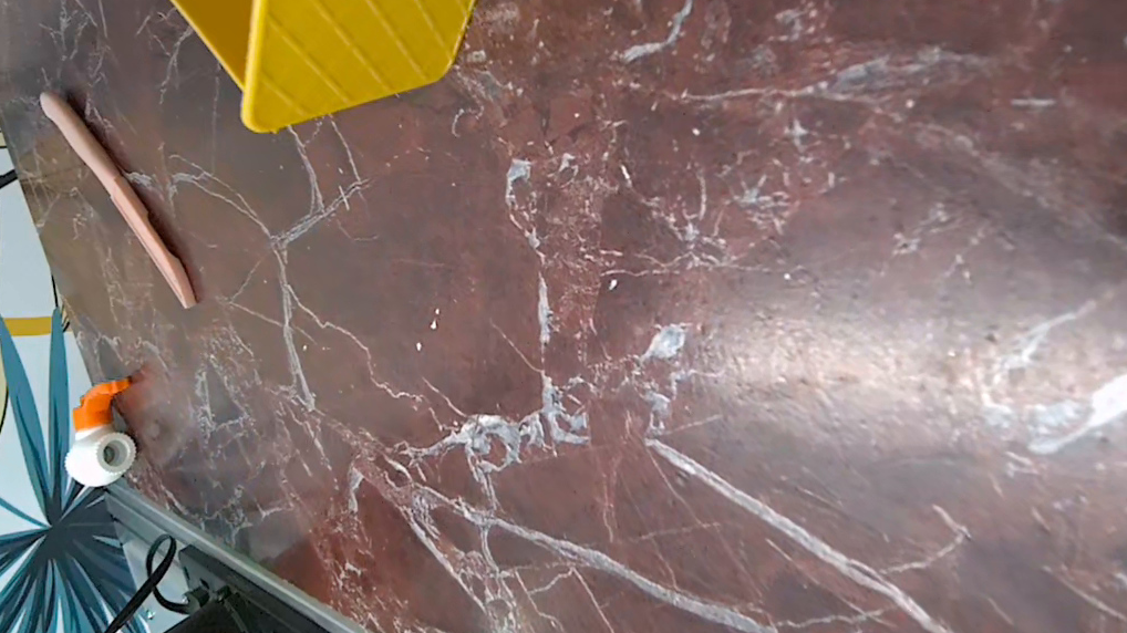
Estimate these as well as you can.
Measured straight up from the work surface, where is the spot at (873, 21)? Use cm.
~0 centimetres.
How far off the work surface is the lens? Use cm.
~16 centimetres.
